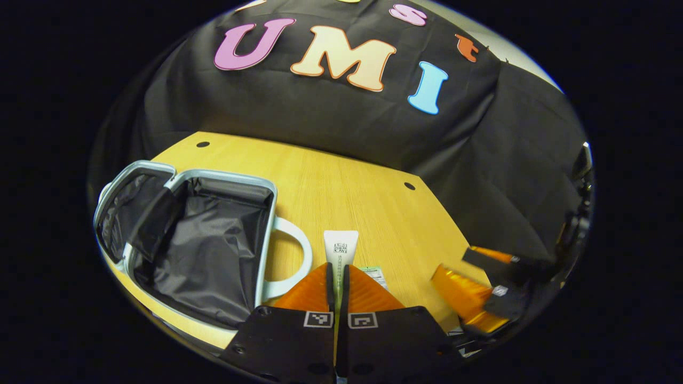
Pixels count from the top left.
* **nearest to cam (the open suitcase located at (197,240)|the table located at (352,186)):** The open suitcase
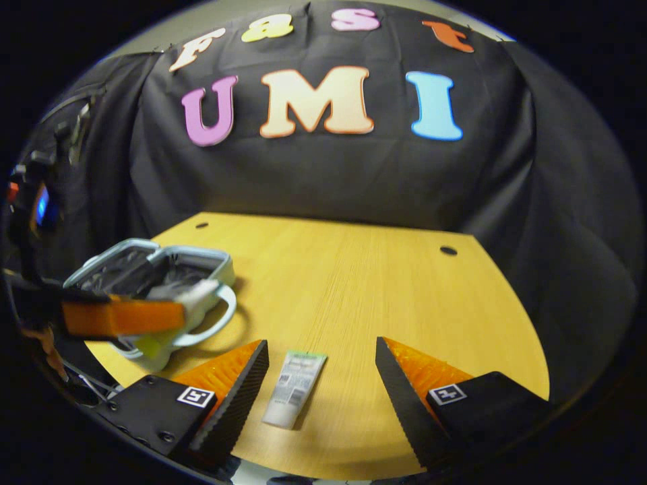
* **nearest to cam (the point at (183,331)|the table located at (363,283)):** The point at (183,331)
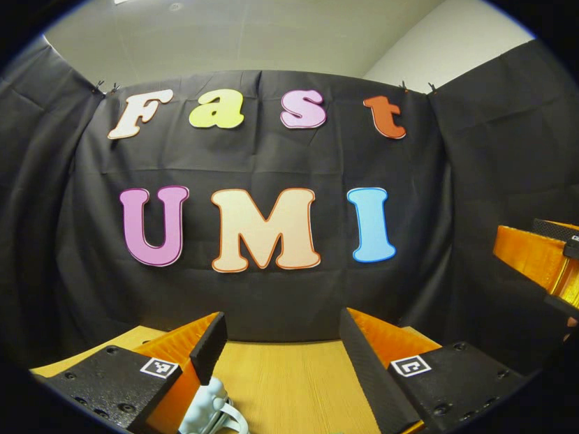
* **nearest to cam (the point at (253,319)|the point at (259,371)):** The point at (259,371)
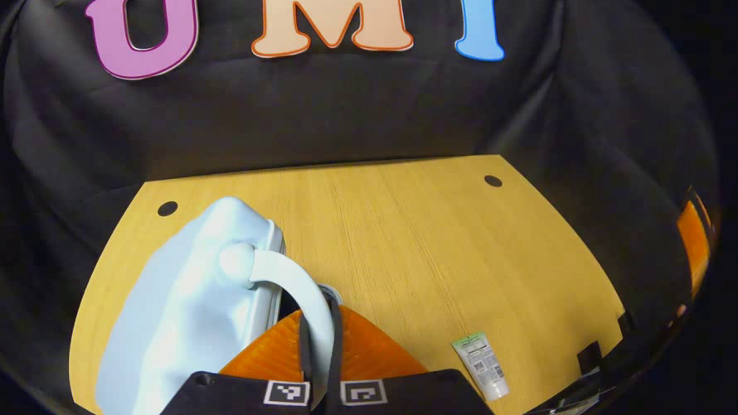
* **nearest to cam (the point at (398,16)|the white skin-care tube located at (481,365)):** The white skin-care tube located at (481,365)
